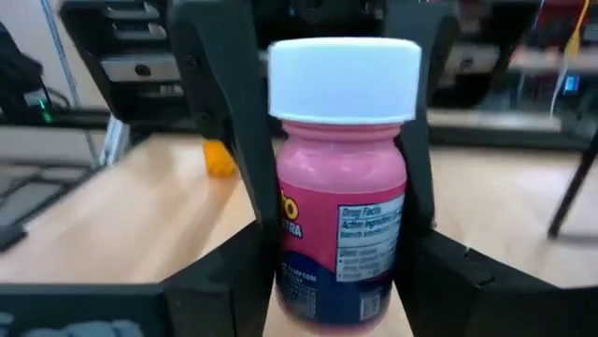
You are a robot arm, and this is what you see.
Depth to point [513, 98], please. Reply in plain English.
3106 millimetres, roughly.

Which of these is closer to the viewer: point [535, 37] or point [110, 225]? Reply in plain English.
I'd say point [110, 225].

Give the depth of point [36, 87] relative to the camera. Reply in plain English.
The depth is 520 millimetres.

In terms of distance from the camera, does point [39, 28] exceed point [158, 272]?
yes

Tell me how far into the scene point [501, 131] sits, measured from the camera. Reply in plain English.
That's 482 millimetres.

